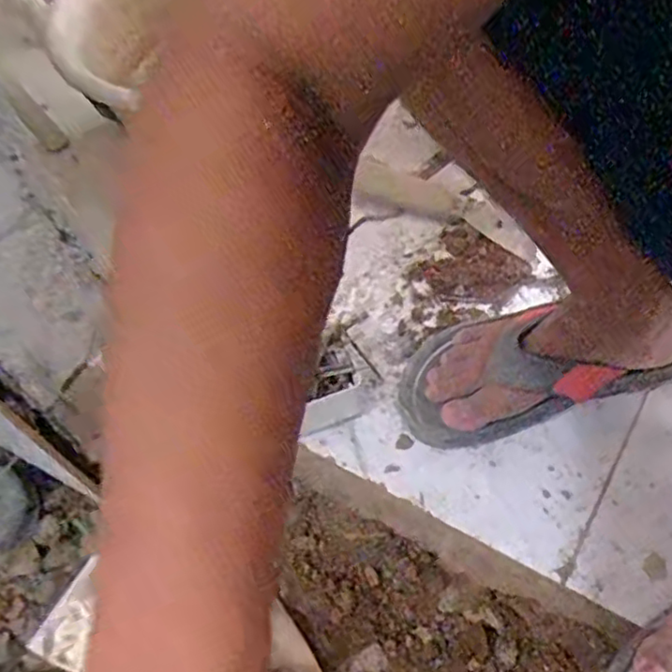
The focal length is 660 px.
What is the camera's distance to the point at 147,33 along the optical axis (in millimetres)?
803

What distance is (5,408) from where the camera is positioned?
1.739ft

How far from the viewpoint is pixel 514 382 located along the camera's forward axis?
536 millimetres

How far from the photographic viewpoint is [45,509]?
773mm

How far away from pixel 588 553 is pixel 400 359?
9.56 inches

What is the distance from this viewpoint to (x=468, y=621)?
2.029ft

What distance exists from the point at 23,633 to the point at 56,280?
0.463 meters

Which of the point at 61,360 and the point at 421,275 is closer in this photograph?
the point at 61,360

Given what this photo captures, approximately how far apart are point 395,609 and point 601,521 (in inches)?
9.02

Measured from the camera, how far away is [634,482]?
20.98 inches

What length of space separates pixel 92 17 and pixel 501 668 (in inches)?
29.66

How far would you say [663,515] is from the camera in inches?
20.19

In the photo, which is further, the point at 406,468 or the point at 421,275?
the point at 421,275

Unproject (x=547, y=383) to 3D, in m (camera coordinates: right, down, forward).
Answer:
(0.180, 0.041, 0.532)

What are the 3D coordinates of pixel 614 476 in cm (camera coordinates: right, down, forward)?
(24.4, 12.3, 53.8)

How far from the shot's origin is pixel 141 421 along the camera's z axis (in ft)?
0.751

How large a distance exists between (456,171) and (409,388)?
0.284 m

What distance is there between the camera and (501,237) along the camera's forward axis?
70.4 centimetres

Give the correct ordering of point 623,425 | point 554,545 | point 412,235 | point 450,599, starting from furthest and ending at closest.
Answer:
1. point 412,235
2. point 450,599
3. point 623,425
4. point 554,545

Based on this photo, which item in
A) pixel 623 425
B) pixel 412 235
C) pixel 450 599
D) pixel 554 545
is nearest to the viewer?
pixel 554 545

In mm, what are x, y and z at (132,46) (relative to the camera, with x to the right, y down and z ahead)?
(-216, -315, 796)

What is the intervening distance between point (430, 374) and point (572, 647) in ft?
0.954

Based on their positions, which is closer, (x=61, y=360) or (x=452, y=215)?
(x=61, y=360)
